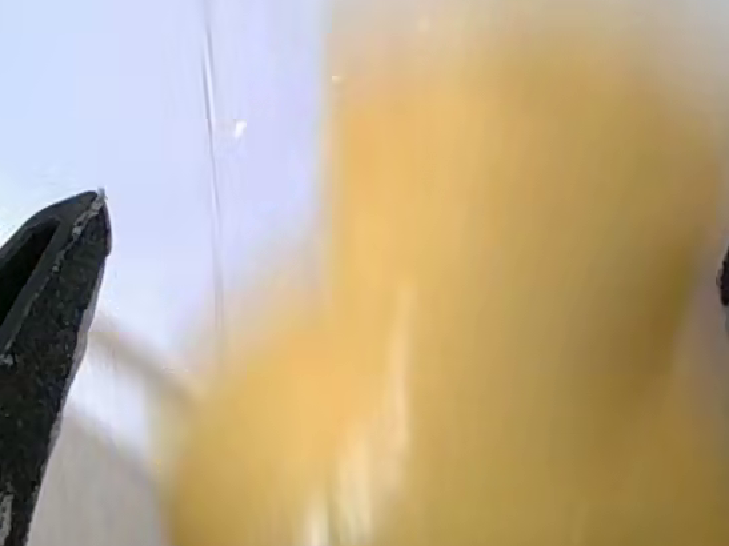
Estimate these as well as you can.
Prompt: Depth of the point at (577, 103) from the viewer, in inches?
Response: 6.3

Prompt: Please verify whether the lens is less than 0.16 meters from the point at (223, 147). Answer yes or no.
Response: No.

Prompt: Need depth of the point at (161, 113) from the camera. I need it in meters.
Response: 0.228

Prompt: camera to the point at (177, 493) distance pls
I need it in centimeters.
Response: 29.9

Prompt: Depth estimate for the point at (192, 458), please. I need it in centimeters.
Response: 29.8

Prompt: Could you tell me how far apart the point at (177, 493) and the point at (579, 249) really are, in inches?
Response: 7.2

